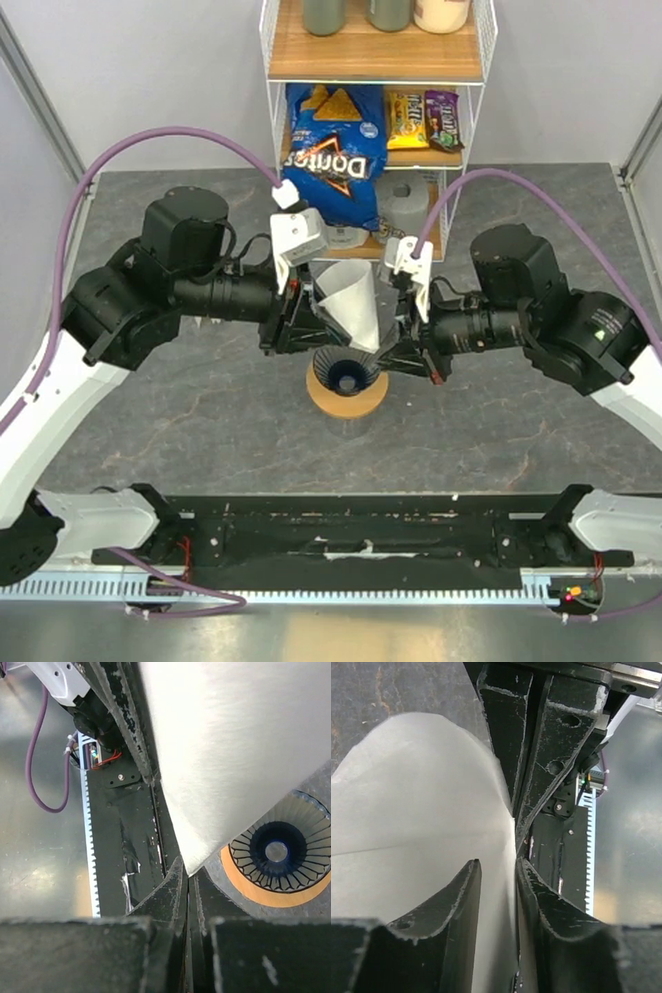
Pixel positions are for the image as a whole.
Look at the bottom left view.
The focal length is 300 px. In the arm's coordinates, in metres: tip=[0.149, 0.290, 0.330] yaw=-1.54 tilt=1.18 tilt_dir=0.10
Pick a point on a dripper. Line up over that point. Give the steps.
Dripper: pixel (284, 845)
Where the gripper would land: (228, 898)
Error right in the picture ≈ 0.073 m
Error up in the picture ≈ 0.050 m
Picture right, in the arm's axes = (cos(yaw), sin(yaw)) = (cos(-1.54), sin(-1.54)) = (0.031, -1.000)
Picture up, in the arm's axes = (-sin(yaw), cos(yaw)) = (1.000, 0.031)
Move = error right × picture right + error up × picture up = 0.073 × (0.031, -1.000) + 0.050 × (1.000, 0.031) = (0.052, -0.071) m
Goal = tip + move = (0.149, 0.290) + (0.052, -0.071) = (0.201, 0.219) m
Distance to move = √(0.052² + (-0.071)²) = 0.088 m
Lined up already (within 0.02 m)? 0.088 ≥ 0.02, so no
